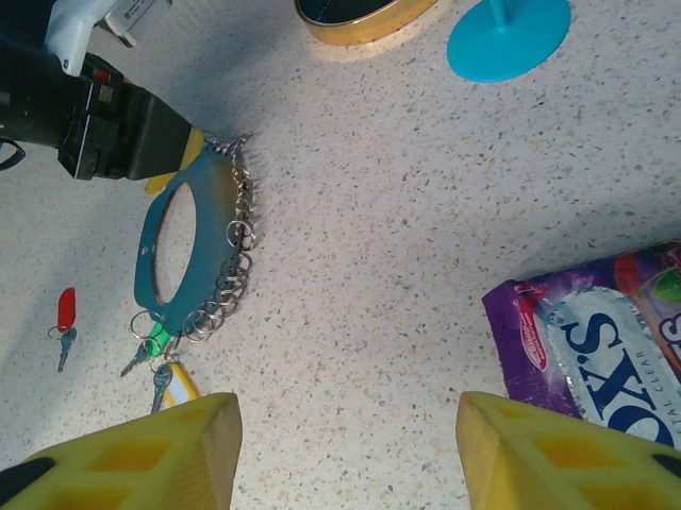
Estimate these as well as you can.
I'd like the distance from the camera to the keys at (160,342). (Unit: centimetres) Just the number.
32.1

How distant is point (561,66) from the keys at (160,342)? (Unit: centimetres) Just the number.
33.1

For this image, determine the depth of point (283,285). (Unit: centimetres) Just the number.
28.1

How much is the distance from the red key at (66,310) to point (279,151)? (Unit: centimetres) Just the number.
26.5

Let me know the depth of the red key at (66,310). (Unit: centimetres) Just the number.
40.0

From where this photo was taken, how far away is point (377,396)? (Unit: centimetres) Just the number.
22.2

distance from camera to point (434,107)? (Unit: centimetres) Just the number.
27.2

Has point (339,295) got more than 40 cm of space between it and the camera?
no

